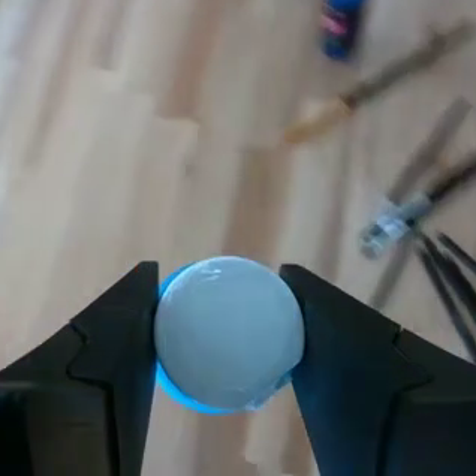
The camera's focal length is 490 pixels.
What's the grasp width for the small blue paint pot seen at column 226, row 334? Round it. Best guess: 3 cm.
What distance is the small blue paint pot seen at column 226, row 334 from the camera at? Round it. It's about 8 cm away.
